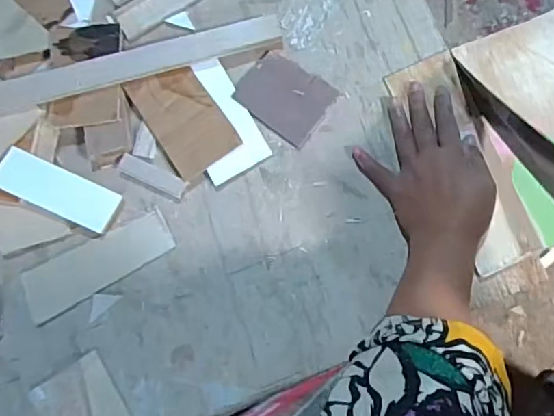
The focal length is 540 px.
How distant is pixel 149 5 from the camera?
608 millimetres

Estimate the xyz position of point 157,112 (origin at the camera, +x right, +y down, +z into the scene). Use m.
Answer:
(-0.118, -0.099, 0.581)

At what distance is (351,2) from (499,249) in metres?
0.301

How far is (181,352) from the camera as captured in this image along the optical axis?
55.8 centimetres

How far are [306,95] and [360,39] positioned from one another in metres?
0.084

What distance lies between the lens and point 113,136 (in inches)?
23.16

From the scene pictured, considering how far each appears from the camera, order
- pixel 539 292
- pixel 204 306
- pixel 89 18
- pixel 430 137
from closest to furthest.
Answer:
pixel 430 137, pixel 204 306, pixel 89 18, pixel 539 292

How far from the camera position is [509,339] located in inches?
43.62

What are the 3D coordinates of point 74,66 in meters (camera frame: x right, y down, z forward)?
(-0.205, -0.150, 0.603)

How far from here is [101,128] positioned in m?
0.588

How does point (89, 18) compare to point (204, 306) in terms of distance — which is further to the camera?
point (89, 18)

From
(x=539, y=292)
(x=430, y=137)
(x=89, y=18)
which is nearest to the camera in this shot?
(x=430, y=137)

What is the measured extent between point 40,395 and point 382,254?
34.9 centimetres

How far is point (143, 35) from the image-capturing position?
1.981 ft

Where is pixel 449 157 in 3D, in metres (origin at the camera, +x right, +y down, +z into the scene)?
(0.163, -0.048, 0.491)

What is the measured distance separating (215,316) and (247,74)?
247 millimetres

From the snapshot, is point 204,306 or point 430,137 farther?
point 204,306

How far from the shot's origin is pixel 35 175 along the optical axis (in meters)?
0.589

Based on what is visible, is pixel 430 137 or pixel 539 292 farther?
pixel 539 292

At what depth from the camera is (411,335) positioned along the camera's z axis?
34.1 cm

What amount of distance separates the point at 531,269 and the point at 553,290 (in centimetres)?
71.0

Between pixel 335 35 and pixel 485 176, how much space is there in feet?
0.721

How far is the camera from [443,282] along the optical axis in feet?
1.365
